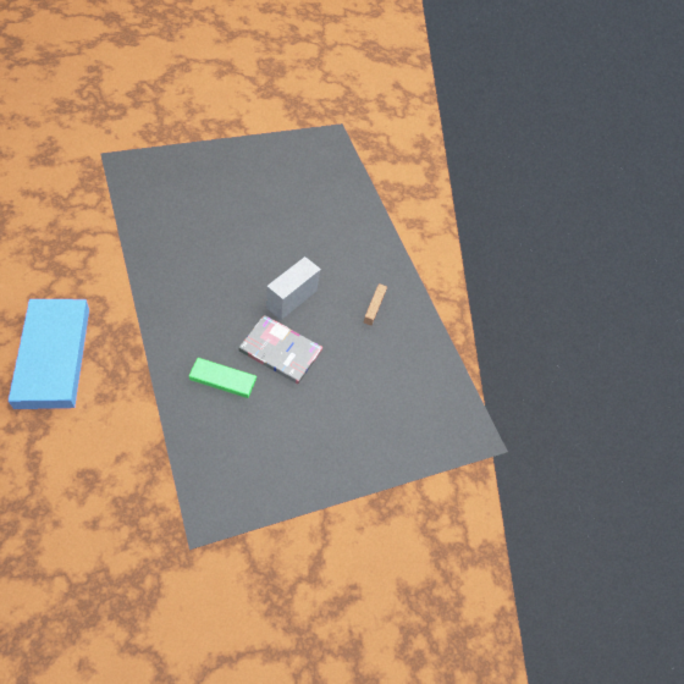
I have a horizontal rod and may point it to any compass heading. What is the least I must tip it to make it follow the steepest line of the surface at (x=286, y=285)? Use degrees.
about 1 degree
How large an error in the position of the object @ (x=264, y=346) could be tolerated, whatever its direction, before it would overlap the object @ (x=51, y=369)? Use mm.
about 164 mm
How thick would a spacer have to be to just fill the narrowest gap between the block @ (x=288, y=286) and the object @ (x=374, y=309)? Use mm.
about 67 mm
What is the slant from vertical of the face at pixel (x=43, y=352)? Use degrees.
about 90 degrees
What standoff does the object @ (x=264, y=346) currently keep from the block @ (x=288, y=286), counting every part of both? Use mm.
about 10 mm
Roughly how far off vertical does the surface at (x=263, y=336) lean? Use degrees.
about 90 degrees
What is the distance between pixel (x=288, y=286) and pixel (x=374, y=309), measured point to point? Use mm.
about 106 mm
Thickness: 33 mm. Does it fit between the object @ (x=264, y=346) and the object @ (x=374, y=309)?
yes
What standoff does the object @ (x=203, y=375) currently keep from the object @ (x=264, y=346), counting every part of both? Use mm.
about 20 mm
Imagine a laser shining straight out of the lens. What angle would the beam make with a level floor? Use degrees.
about 57 degrees
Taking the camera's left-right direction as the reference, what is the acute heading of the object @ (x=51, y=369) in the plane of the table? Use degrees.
about 85 degrees
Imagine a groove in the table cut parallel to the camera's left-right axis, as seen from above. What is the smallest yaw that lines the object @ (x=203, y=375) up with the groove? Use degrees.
about 16 degrees
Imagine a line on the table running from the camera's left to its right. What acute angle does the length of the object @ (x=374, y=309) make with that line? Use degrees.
about 70 degrees
